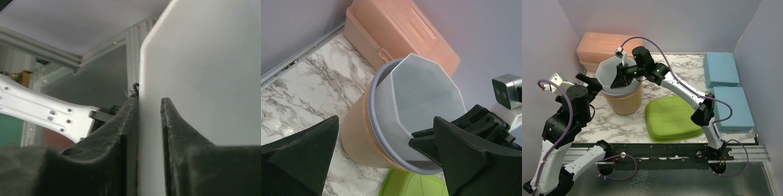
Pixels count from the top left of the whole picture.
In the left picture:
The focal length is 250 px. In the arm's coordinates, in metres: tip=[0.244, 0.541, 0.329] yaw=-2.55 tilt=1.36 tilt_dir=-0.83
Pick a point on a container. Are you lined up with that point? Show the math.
Container: at (242, 42)
Spot straight below the gripper: (151, 101)
Error right in the image ≈ 0.033 m
Error up in the image ≈ 0.073 m
Image right, in the arm's axes = (cos(yaw), sin(yaw)) = (cos(-2.55), sin(-2.55)) = (-0.830, -0.558)
Image up, in the arm's axes = (-sin(yaw), cos(yaw)) = (0.558, -0.830)
Move = error right * image right + error up * image up = 0.033 * (-0.830, -0.558) + 0.073 * (0.558, -0.830) = (0.013, -0.079) m
Target = tip + move = (0.244, 0.541) + (0.013, -0.079) = (0.257, 0.462) m
Distance to move = sqrt(0.013^2 + (-0.079)^2) = 0.080 m
Lined up (within 0.02 m)? 0.080 >= 0.02, so no
